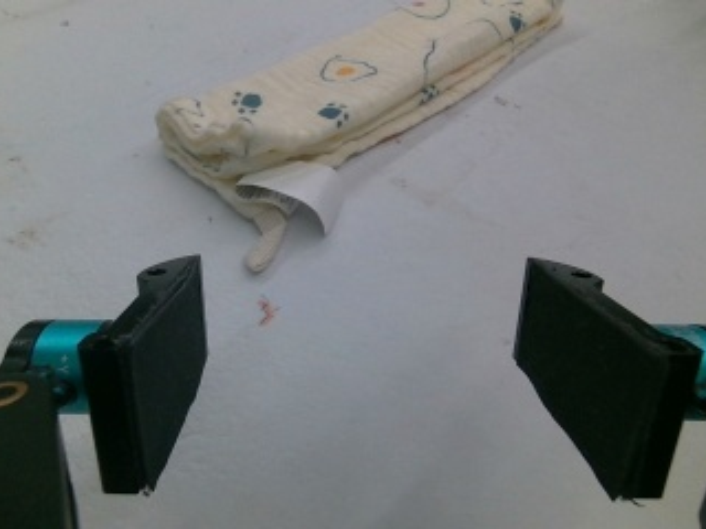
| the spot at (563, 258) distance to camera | 20 cm |
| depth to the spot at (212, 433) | 14 cm |
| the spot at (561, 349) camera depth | 9 cm |
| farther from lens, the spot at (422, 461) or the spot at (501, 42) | The spot at (501, 42) |
